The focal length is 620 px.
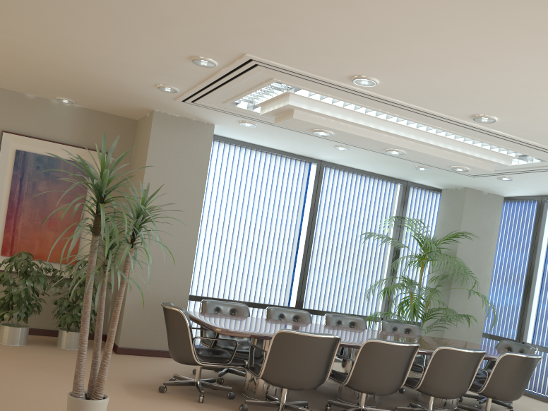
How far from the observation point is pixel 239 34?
4.77 m

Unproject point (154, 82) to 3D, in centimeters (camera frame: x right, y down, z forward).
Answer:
(-122, -124, 655)

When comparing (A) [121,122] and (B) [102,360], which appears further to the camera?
(A) [121,122]

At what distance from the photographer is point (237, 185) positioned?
29.8ft

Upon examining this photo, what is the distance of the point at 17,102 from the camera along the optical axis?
809 cm

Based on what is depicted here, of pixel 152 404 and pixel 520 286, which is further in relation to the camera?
pixel 520 286

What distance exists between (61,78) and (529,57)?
4.87m

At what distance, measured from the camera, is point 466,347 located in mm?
7314

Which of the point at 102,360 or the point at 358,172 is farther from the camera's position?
the point at 358,172

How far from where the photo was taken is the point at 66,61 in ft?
20.7

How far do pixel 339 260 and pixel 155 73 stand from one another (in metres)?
4.70

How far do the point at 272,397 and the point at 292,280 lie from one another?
3.68 metres

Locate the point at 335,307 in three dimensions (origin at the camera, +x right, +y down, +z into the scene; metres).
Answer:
(0.98, 1.61, 9.73)

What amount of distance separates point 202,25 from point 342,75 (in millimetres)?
1266

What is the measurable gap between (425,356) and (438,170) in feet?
9.17

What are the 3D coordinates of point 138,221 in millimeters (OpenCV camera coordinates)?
(-836, 102, 3890)

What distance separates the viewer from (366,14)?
4.05 m

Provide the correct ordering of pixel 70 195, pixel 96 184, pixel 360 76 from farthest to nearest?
1. pixel 70 195
2. pixel 360 76
3. pixel 96 184

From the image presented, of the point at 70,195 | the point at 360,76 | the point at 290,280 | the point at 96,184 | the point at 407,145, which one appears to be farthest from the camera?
the point at 290,280

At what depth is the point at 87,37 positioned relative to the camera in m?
5.43

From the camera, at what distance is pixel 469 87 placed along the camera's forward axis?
5.11 m

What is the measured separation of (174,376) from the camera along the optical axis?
6.30 metres

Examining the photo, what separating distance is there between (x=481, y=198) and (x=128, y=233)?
7253 mm
